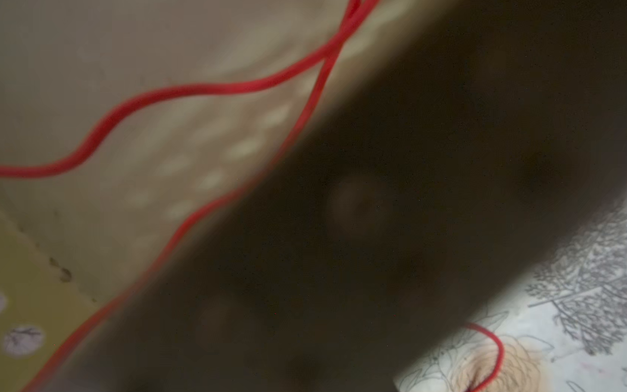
Operator: I want to know how far the surface at x=180, y=119 is from the camera.
[A] 159 mm [B] 87 mm [C] 48 mm
Robot: [B]
Operator: Is the surface at x=292, y=64 more distant from the camera than 200 mm?
[A] Yes [B] No
Robot: [B]
Operator: Work out how far the surface at x=24, y=26 is from the surface at x=582, y=332.
[A] 151 mm [B] 519 mm [C] 344 mm [D] 228 mm
Robot: [D]
